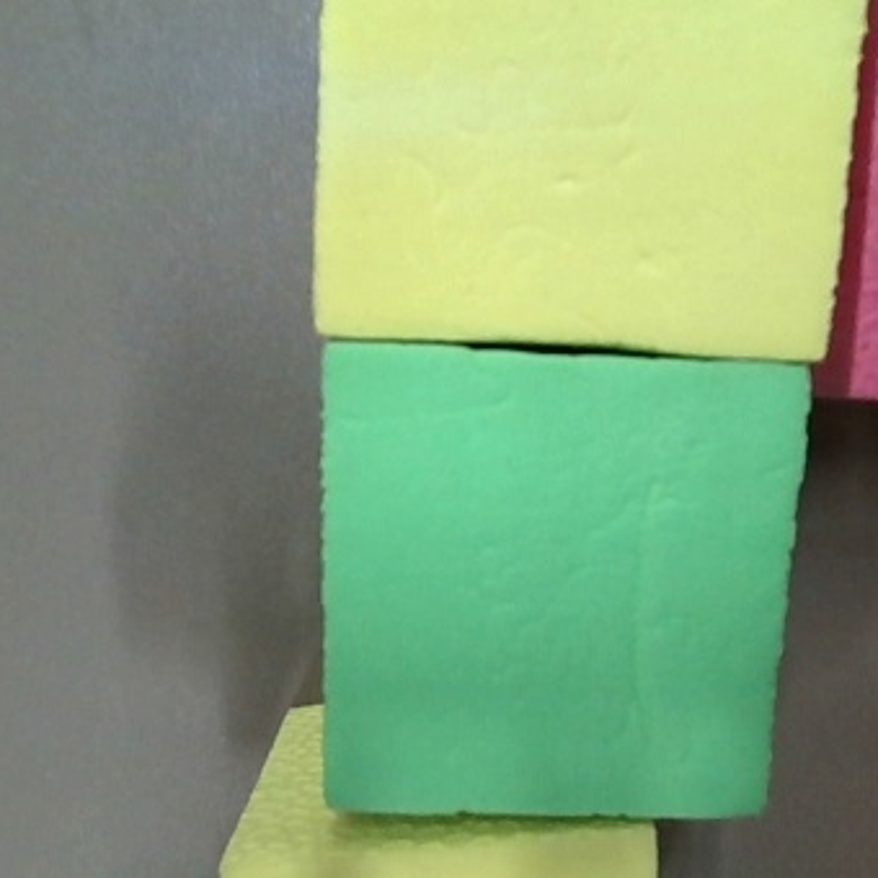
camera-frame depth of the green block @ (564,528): 4.8 inches
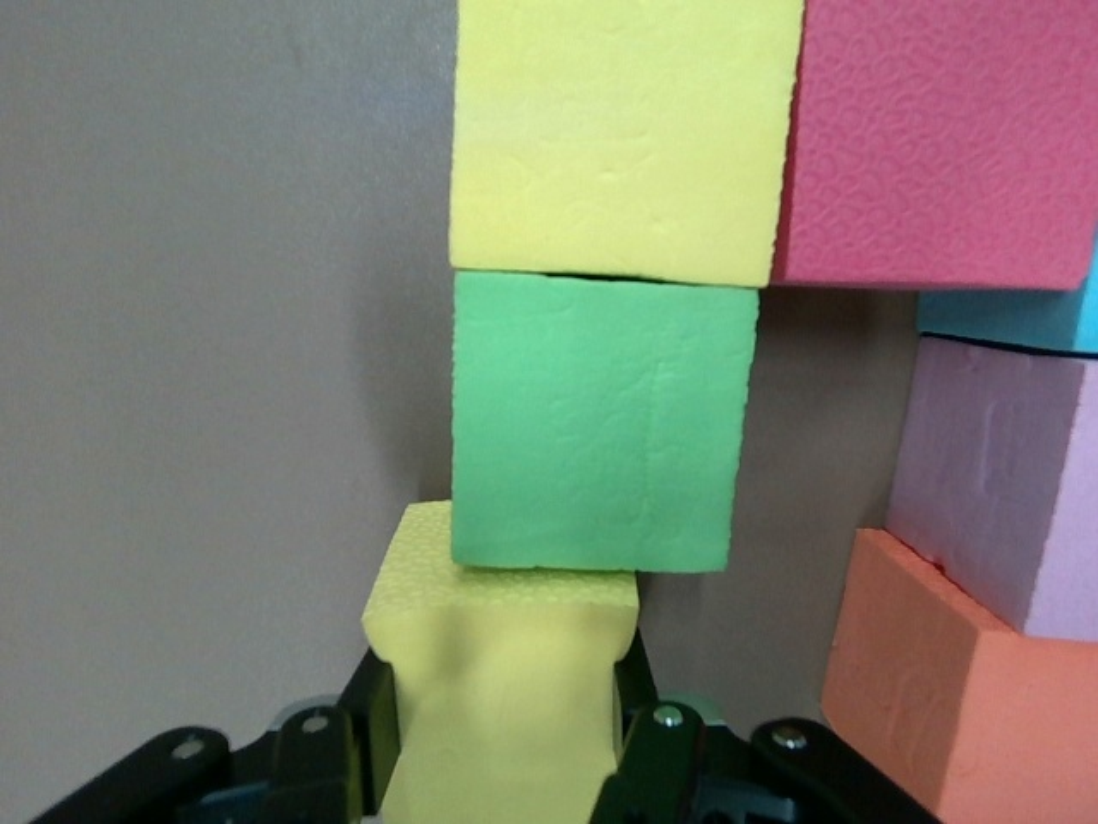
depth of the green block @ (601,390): 5.1 inches
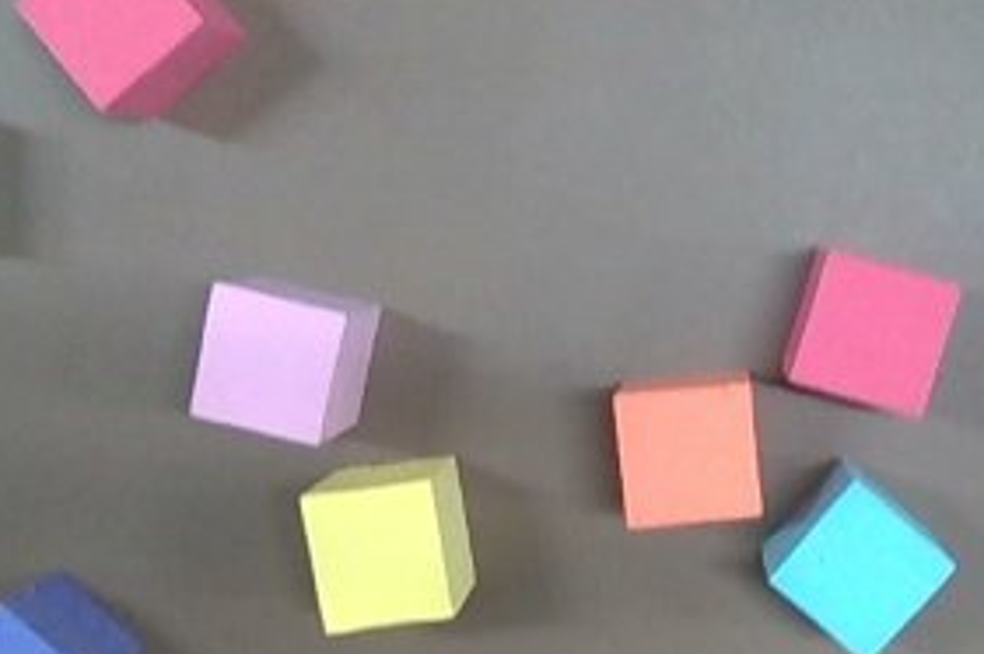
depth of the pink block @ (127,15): 22.8 inches
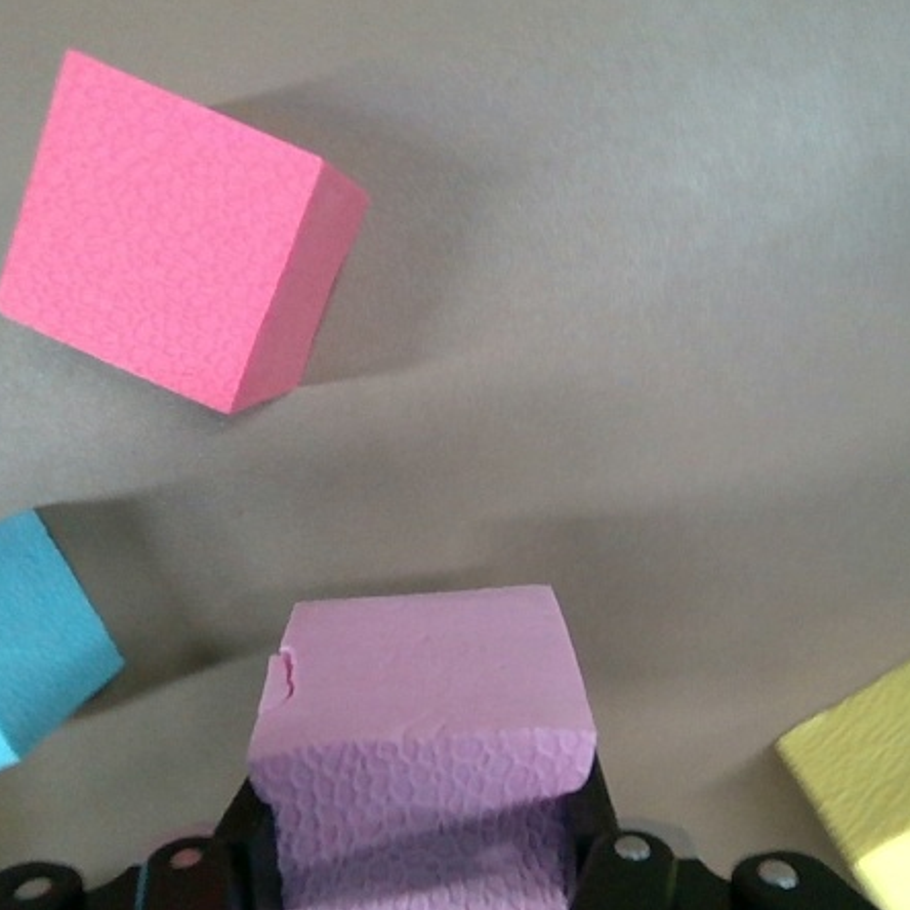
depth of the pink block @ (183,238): 6.8 inches
